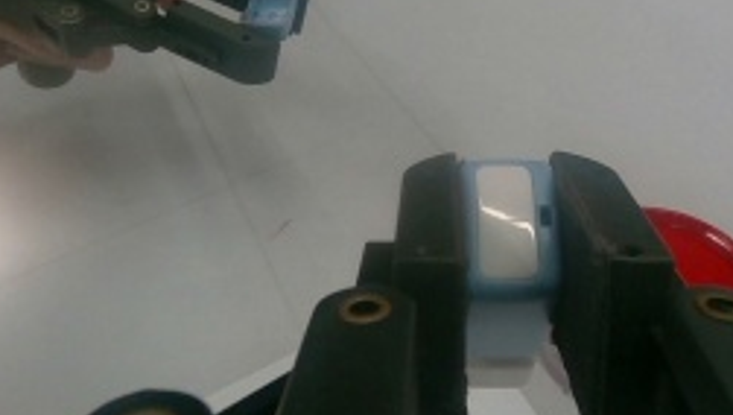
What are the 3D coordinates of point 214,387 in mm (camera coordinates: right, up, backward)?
(-52, -63, -236)

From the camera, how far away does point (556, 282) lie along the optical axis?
0.248ft

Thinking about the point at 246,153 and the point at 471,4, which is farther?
the point at 471,4

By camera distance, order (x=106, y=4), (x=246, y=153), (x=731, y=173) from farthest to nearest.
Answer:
1. (x=246, y=153)
2. (x=731, y=173)
3. (x=106, y=4)

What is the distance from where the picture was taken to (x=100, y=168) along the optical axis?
0.330 meters

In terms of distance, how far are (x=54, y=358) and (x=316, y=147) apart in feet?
0.451

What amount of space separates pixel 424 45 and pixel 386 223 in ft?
0.432

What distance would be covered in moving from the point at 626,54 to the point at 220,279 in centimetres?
23.1

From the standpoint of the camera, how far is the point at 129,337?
0.845 feet

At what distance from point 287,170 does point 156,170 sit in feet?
0.218

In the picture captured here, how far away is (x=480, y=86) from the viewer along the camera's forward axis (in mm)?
323

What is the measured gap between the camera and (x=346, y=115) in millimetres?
326

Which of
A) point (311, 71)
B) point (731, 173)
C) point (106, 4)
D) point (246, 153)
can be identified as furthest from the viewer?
point (311, 71)

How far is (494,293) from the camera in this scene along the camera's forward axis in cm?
7.7

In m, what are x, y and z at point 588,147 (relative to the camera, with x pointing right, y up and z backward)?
(0.102, 0.027, -0.280)

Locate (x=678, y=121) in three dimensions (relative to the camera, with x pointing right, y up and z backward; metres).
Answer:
(0.147, 0.040, -0.280)

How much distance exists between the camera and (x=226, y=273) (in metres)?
0.271

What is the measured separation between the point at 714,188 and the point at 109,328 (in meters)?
0.250

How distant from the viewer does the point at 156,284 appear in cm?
27.3

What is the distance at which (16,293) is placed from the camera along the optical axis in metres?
0.284

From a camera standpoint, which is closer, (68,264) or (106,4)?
(106,4)

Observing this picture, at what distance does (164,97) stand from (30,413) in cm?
17.8

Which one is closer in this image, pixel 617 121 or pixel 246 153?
pixel 617 121
